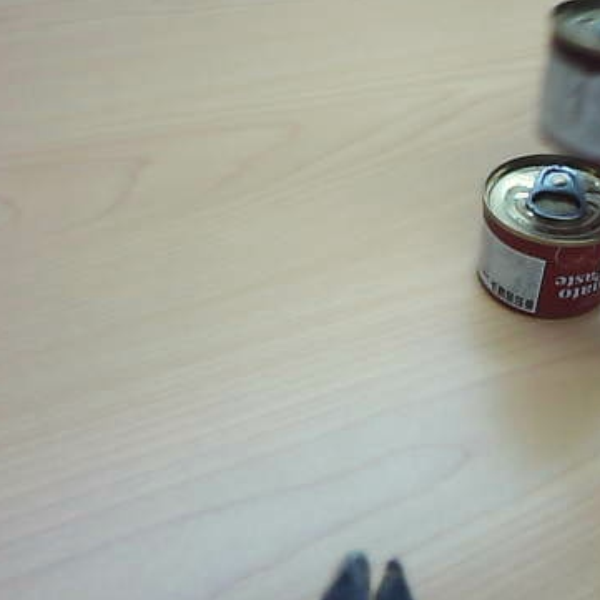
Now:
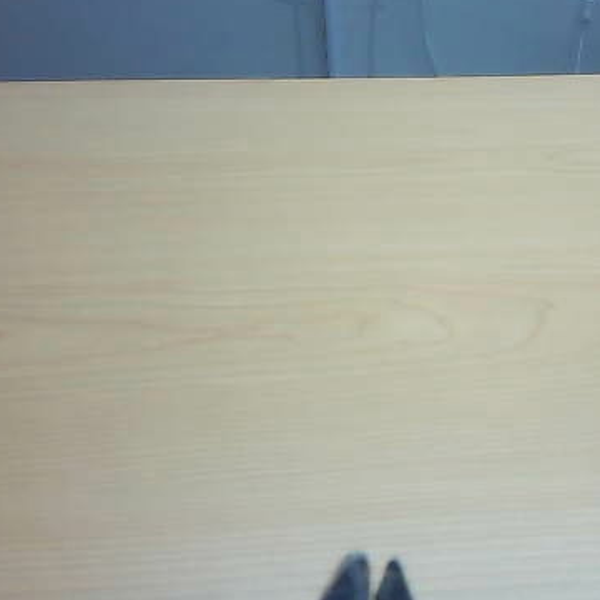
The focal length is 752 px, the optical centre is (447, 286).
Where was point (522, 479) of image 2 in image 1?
[104, 362]
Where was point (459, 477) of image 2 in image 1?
[24, 379]
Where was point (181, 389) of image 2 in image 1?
out of view
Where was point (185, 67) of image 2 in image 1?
out of view
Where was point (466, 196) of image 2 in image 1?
[44, 50]
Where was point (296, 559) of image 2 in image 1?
out of view
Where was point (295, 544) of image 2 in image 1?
out of view
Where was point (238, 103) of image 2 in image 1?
out of view
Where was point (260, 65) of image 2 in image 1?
out of view
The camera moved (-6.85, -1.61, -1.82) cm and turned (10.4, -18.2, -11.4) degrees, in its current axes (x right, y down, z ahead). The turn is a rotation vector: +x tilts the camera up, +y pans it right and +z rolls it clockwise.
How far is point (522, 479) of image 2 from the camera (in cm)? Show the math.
In image 1: (104, 362)
Lens distortion: small
Corrected for the turn = (104, 362) rotated by (-10.4, 18.2, 11.4) degrees = (337, 448)
Disparity in x = 337 − 522 = -185 px
Pixels from centre = 337 − 447 = -110 px
Depth = (focal length × move right − pixels from centre × move ahead) ÷ disparity = (752 × (-6.85) − (-110) × (-1.82)) ÷ (-185) = (-5151.2 − 200.2) ÷ (-185) = -5351.4 ÷ (-185) = 28.9 cm
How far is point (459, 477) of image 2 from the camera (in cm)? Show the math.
In image 1: (24, 379)
Lens distortion: small
Corrected for the turn = (24, 379) rotated by (-10.4, 18.2, 11.4) degrees = (269, 446)
Disparity in x = 269 − 459 = -190 px
Pixels from centre = 269 − 447 = -178 px
Depth = (focal length × move right − pixels from centre × move ahead) ÷ disparity = (752 × (-6.85) − (-178) × (-1.82)) ÷ (-190) = (-5151.2 − 323.96) ÷ (-190) = -5475.16 ÷ (-190) = 28.8 cm
